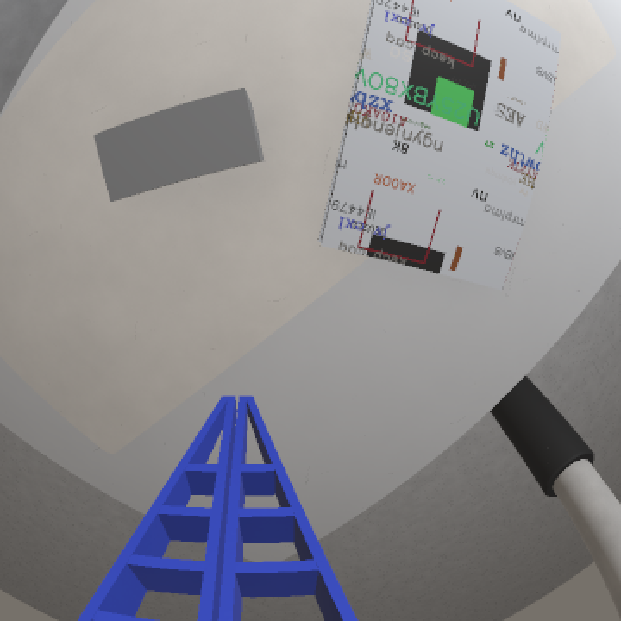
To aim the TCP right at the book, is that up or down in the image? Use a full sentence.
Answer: For the fingers to point right at the book, the wrist-cam view says move up.
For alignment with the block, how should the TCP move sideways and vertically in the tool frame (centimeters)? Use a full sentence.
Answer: Aiming the tool tip at the block without moving forward requires 3.8cm to the left and 7.1cm up.
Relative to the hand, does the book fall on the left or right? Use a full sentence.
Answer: In the photo, the book is found to the right of the gripper.
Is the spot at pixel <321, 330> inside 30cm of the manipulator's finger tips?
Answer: Yes.
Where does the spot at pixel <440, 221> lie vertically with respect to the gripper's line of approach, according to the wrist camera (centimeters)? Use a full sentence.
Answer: In the end effector frame, the vertical misalignment between the approach axis and the spot at pixel <440, 221> is 2.2cm up.
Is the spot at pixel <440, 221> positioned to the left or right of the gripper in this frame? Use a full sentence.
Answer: To grasp the spot at pixel <440, 221>, the jaws have to slide right.
